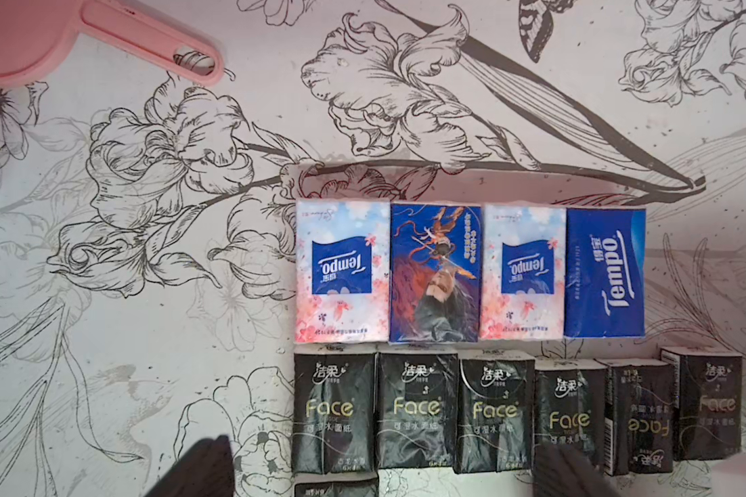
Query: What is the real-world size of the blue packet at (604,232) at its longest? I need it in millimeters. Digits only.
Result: 72
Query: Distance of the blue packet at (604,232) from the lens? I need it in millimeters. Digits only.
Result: 269
